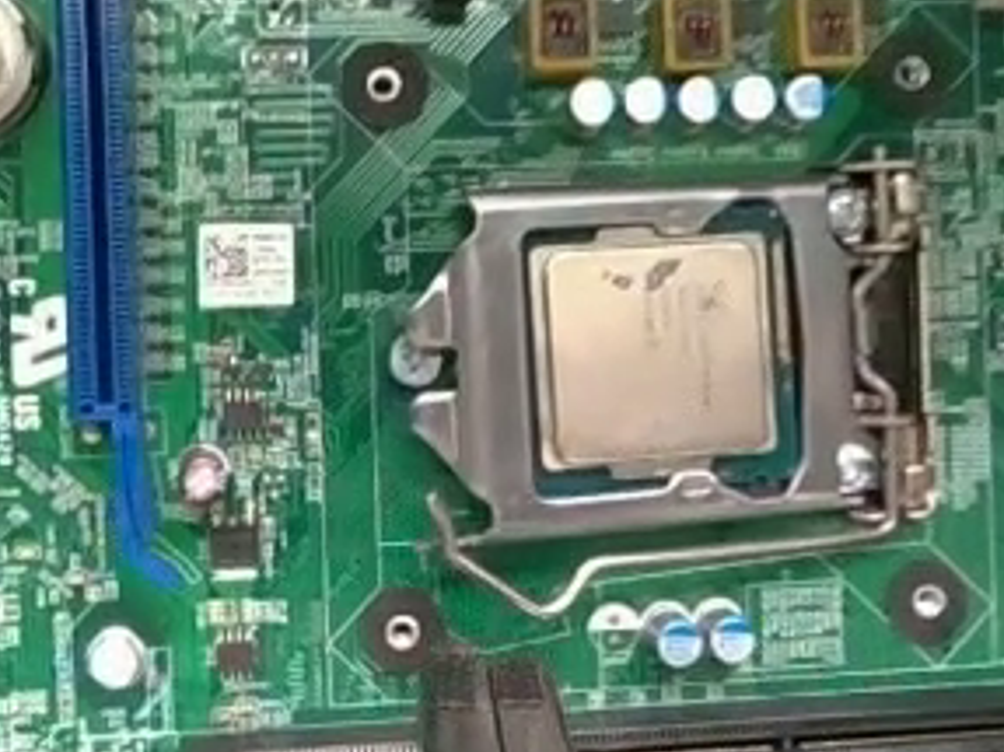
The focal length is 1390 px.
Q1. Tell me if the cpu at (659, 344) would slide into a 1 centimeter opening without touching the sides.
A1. no

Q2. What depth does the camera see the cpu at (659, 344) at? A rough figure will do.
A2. Close to 0.19 meters.

